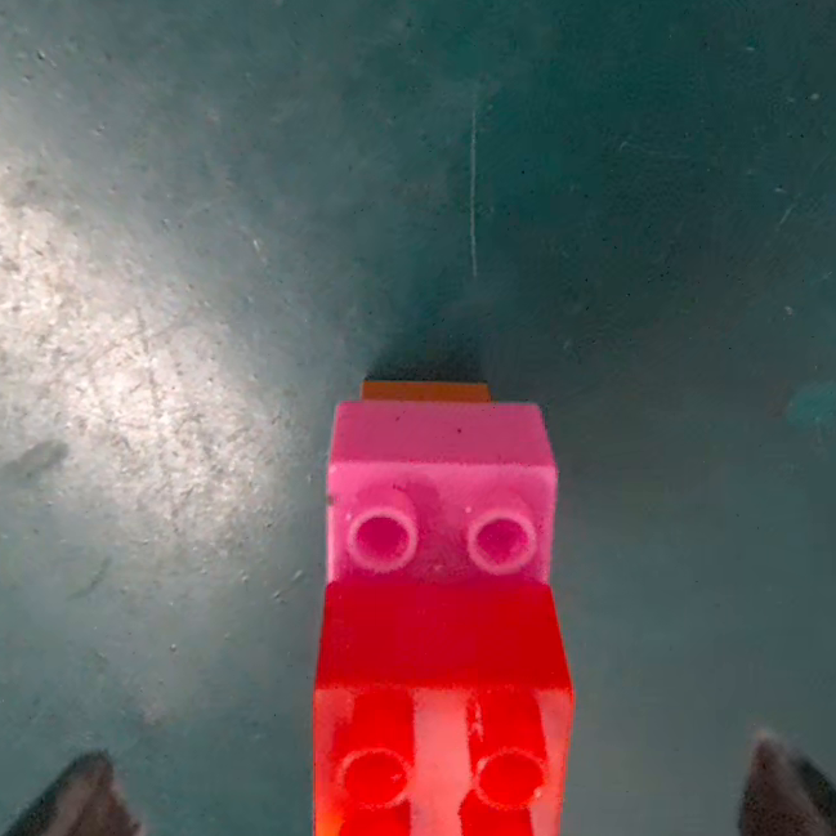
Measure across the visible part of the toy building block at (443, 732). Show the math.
Actual size ~ 3.3 cm
Opposite edges: (314, 732), (570, 732)
Size in pixels = 570 - 314 = 256 px
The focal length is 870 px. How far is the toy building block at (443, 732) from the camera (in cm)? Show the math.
Depth = focal length * actual size / size in pixels = 870 * 3.3 / 256 = 11.2 cm
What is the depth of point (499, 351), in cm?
22.1
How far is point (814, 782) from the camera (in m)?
0.089
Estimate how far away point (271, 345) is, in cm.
21.9
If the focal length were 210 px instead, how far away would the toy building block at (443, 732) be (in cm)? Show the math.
Depth = focal length * actual size / size in pixels = 210 * 3.3 / 256 = 2.7 cm
